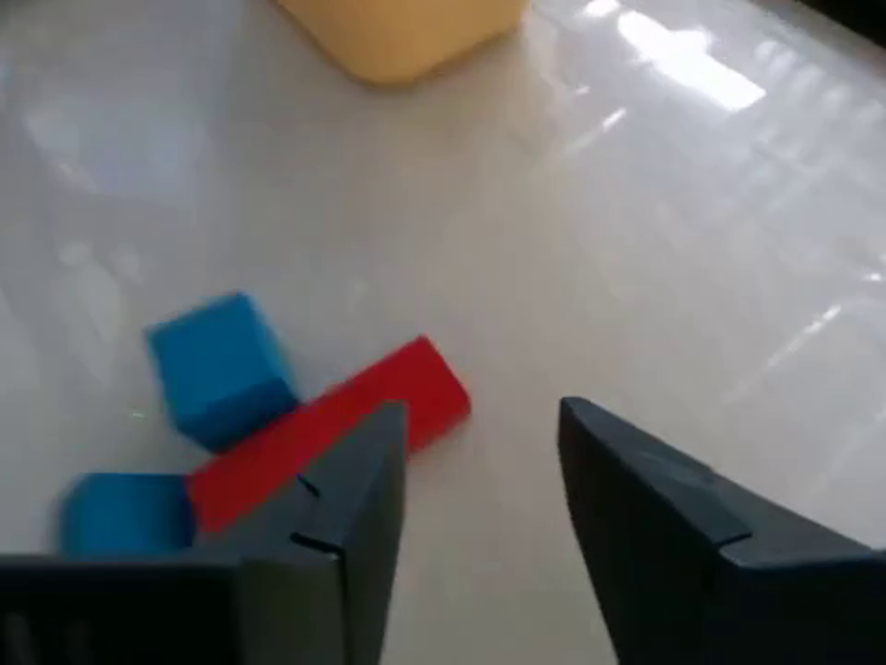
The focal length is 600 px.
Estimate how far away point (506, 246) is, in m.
0.195
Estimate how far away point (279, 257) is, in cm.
19.7
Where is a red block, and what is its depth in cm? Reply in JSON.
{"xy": [412, 379], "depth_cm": 16.0}
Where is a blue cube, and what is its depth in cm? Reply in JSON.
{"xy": [215, 348], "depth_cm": 15.0}
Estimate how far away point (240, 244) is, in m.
0.201
